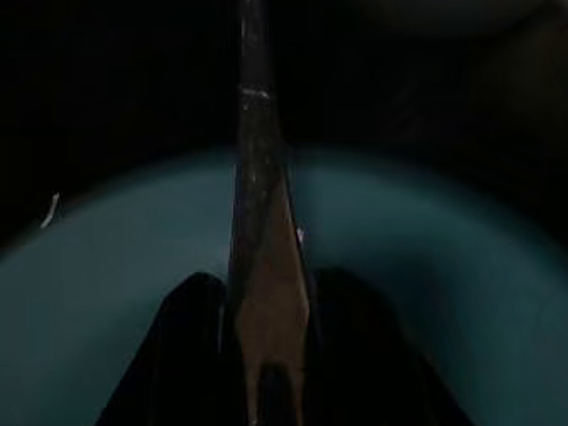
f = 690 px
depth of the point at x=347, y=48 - 32.9cm
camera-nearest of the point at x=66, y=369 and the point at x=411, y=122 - the point at x=66, y=369
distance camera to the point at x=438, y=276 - 22.6cm
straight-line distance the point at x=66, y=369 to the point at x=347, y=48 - 20.1cm
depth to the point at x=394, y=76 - 31.5cm
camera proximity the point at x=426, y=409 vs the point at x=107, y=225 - the point at x=426, y=409
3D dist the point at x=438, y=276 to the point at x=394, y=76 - 12.0cm
